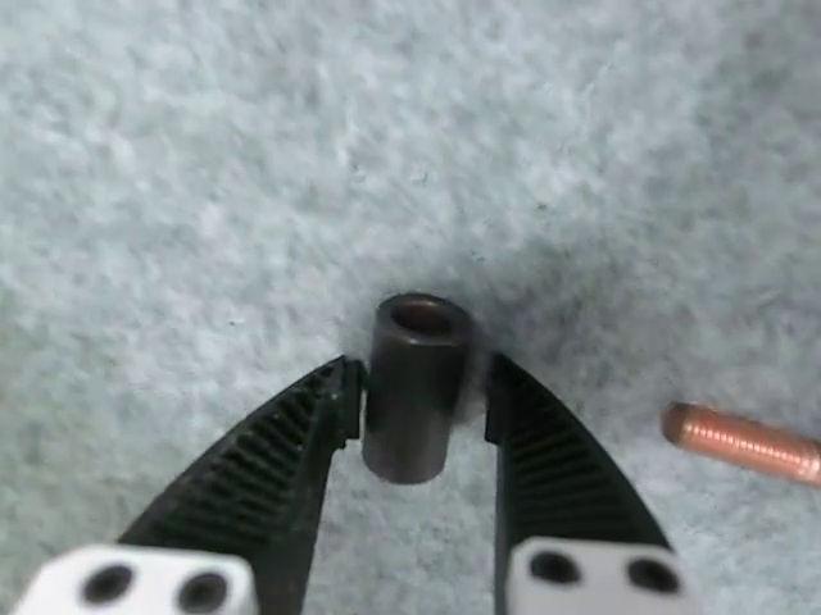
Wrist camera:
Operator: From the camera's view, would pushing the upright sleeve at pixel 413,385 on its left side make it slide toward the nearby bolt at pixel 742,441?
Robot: Yes.
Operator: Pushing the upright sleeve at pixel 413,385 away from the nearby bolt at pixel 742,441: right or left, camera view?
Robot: Left.
